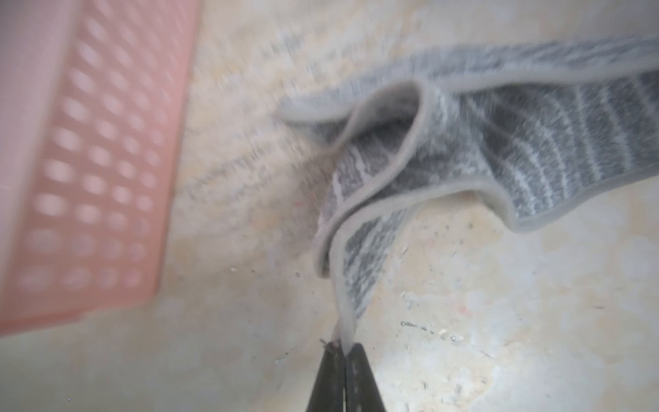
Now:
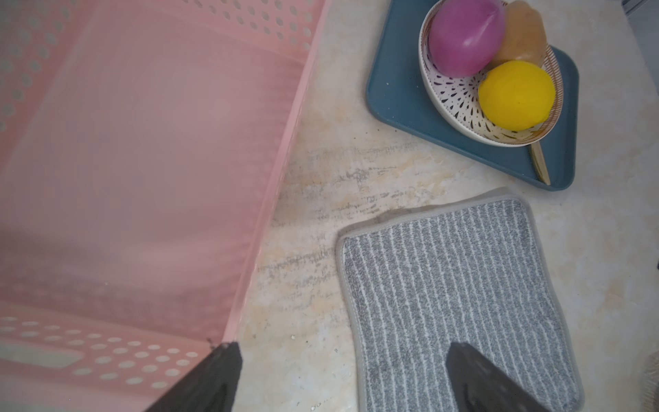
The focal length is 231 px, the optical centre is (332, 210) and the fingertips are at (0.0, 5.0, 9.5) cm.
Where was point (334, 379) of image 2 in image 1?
[301, 315]
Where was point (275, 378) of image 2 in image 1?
[216, 329]
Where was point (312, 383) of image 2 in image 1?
[270, 326]
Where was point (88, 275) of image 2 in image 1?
out of view
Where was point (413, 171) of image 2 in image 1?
[368, 12]
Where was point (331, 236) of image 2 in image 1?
[264, 128]
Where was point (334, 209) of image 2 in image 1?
[263, 94]
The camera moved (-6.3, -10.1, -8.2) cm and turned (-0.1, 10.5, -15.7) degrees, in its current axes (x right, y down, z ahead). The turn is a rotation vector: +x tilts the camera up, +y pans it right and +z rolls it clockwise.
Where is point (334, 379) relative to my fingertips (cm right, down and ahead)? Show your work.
In image 1: (301, 315)
Lens distortion: small
Corrected for the turn = (301, 315) rotated by (0.1, -10.5, 15.7) degrees = (228, 301)
Parallax in x = 228 - 334 = -106 px
Pixels from centre = 228 - 332 = -104 px
Depth = (focal length * move right - pixels from centre * move ahead) / parallax = (231 * (-6.3) - (-104) * (-8.2)) / (-106) = (-1455.3 - 852.8) / (-106) = -2308.1 / (-106) = 21.8 cm
Right of the camera ≈ 0.1 cm
Down from the camera ≈ 14.9 cm
Offset = (right, down, depth) - fingertips = (0.1, 14.9, 21.8) - (0.0, 5.0, 9.5) = (0.1, 9.9, 12.3) cm
Between the fingers? no
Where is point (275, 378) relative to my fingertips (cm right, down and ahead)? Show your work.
In image 1: (216, 329)
Lens distortion: small
Corrected for the turn = (216, 329) rotated by (0.1, -10.5, 15.7) degrees = (124, 298)
Parallax in x = 124 - 275 = -151 px
Pixels from centre = 124 - 332 = -208 px
Depth = (focal length * move right - pixels from centre * move ahead) / parallax = (231 * (-6.3) - (-208) * (-8.2)) / (-151) = (-1455.3 - 1705.6) / (-151) = -3160.9 / (-151) = 20.9 cm
Right of the camera ≈ -5.3 cm
Down from the camera ≈ 14.2 cm
Offset = (right, down, depth) - fingertips = (-5.3, 14.2, 20.9) - (0.0, 5.0, 9.5) = (-5.3, 9.2, 11.4) cm
Between the fingers? no
